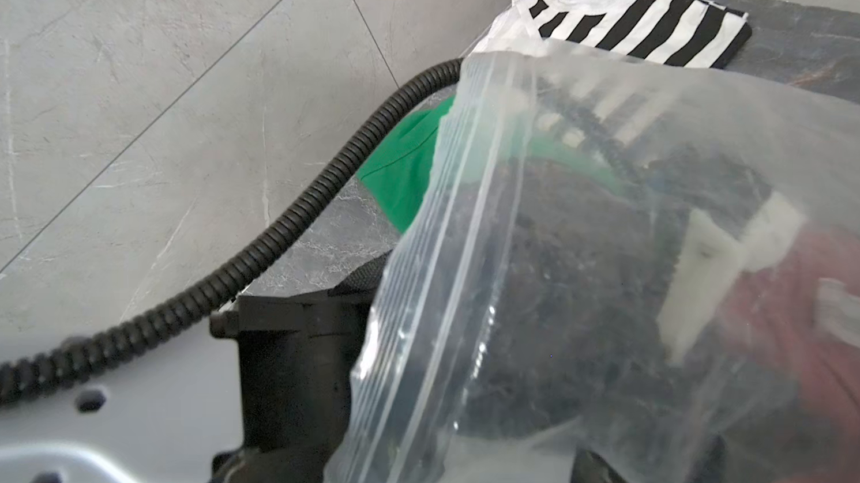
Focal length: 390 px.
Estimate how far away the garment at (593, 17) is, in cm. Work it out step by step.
True size: about 26.7 cm
Opposite edges: (504, 11), (750, 29)
Apparent size = sqrt((750 - 504)^2 + (29 - 11)^2) = 247 px
Distance from the camera = focal length * true size / apparent size = 390 * 26.7 / 247 = 42.2 cm
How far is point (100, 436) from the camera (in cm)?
9.8
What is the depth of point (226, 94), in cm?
44.4
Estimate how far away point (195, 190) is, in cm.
47.9
